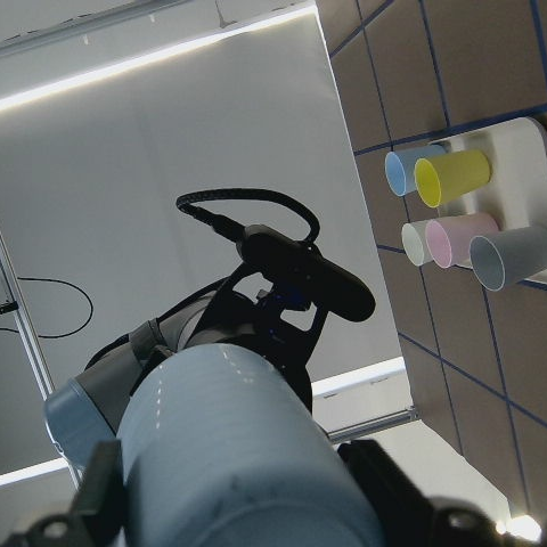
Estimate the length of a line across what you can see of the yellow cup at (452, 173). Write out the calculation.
Actual size: about 6.5 cm
Endpoints: (449, 154), (457, 198)
Size in the image = sqrt((457 - 449)^2 + (198 - 154)^2) = 45 px
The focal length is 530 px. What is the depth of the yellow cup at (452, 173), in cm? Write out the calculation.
Depth = focal length * actual size / size in the image = 530 * 6.5 / 45 = 76.6 cm
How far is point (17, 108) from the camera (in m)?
2.370
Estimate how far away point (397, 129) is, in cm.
103.3
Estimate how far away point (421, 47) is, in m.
0.859
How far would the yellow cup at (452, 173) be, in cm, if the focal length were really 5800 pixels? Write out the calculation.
Depth = focal length * actual size / size in the image = 5800 * 6.5 / 45 = 837.8 cm
